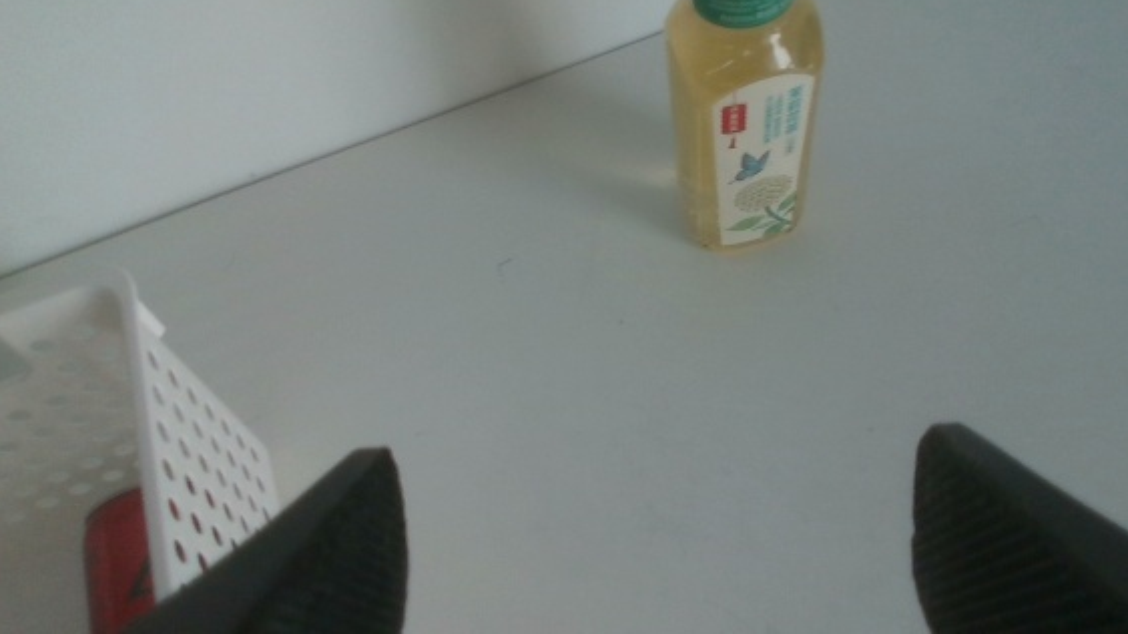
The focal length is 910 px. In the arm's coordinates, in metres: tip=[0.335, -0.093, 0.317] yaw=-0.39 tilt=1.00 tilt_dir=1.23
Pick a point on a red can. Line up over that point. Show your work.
Red can: at (117, 546)
Spot straight below the gripper: below the picture
Gap right in the picture ≈ -0.248 m
Gap up in the picture ≈ 0.090 m
Picture right, in the arm's axes = (cos(yaw), sin(yaw)) = (cos(-0.39), sin(-0.39)) = (0.925, -0.380)
Picture up, in the arm's axes = (-sin(yaw), cos(yaw)) = (0.380, 0.925)
Move = gap right × picture right + gap up × picture up = -0.248 × (0.925, -0.380) + 0.090 × (0.380, 0.925) = (-0.195, 0.177) m
Target = tip + move = (0.335, -0.093) + (-0.195, 0.177) = (0.140, 0.084) m
Length of the move = √((-0.195)² + 0.177²) = 0.263 m
Lined up already (within 0.02 m)? 0.263 ≥ 0.02, so no
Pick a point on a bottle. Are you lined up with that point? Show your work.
Bottle: at (745, 33)
Spot straight below the gripper: below the picture
Gap right in the picture ≈ 0.029 m
Gap up in the picture ≈ 0.231 m
Picture right, in the arm's axes = (cos(yaw), sin(yaw)) = (cos(-0.39), sin(-0.39)) = (0.925, -0.380)
Picture up, in the arm's axes = (-sin(yaw), cos(yaw)) = (0.380, 0.925)
Move = gap right × picture right + gap up × picture up = 0.029 × (0.925, -0.380) + 0.231 × (0.380, 0.925) = (0.115, 0.203) m
Target = tip + move = (0.335, -0.093) + (0.115, 0.203) = (0.450, 0.110) m
Length of the move = √(0.115² + 0.203²) = 0.233 m
Lined up (within 0.02 m)? 0.233 ≥ 0.02, so no
